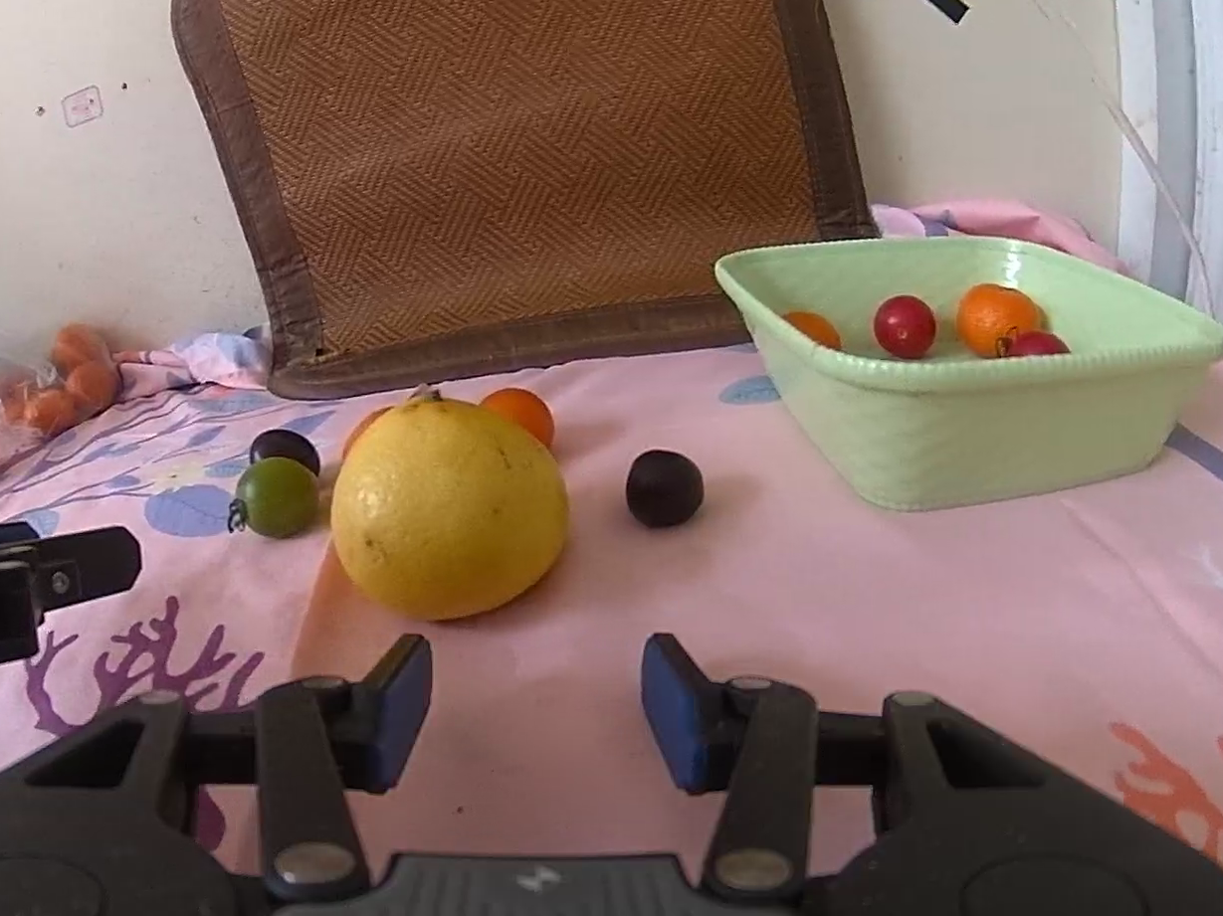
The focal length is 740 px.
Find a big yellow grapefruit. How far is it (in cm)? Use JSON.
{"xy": [449, 509], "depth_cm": 17.6}
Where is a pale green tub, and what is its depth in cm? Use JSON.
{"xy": [989, 425], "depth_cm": 18.1}
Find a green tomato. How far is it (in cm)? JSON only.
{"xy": [275, 496], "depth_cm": 24.6}
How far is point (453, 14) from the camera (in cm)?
37.0
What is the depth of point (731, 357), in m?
0.35
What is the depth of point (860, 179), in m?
0.40
